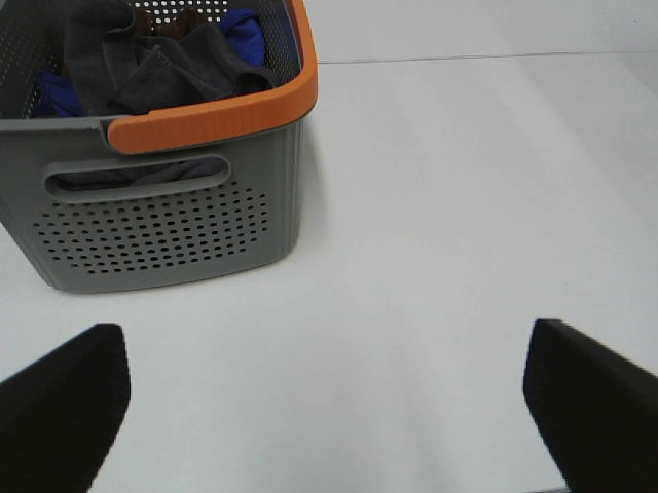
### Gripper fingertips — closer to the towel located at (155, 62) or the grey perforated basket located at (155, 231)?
the grey perforated basket

